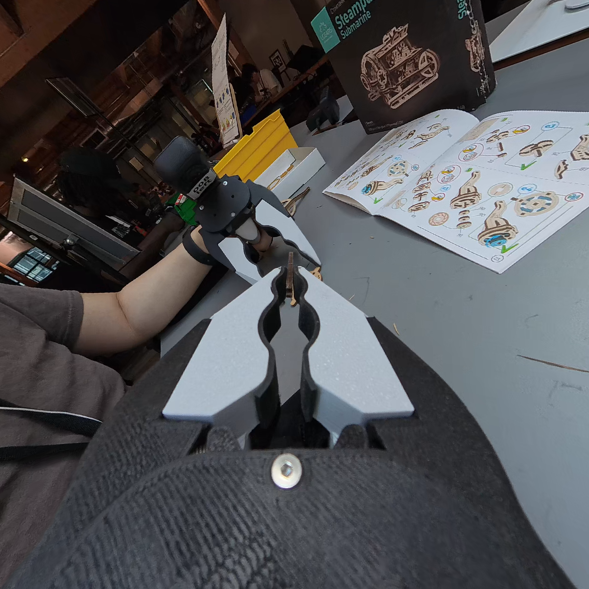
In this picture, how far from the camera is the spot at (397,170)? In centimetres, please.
28.7 centimetres.
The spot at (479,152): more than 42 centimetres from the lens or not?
No.
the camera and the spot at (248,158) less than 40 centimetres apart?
No.
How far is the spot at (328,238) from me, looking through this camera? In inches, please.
12.5 inches.
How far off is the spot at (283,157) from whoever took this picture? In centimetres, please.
62.4 centimetres.
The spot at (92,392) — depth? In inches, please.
12.9 inches.
